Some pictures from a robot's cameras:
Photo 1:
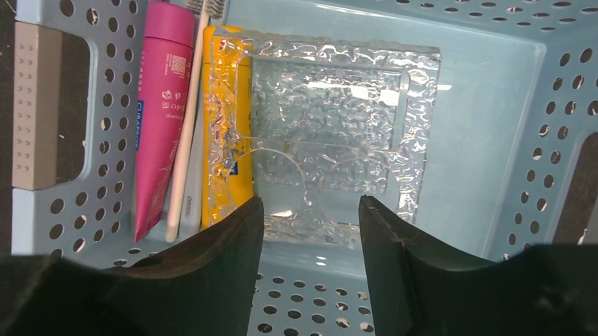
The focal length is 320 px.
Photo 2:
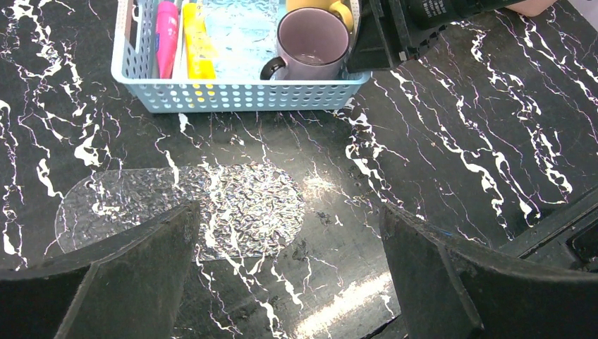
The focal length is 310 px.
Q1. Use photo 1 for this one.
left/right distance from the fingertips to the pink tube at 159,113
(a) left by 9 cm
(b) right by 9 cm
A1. (a) left by 9 cm

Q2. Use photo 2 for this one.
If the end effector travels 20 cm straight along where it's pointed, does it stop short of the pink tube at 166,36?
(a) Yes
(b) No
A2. (a) Yes

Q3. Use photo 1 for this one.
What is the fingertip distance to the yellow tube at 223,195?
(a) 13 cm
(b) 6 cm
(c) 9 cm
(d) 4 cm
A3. (c) 9 cm

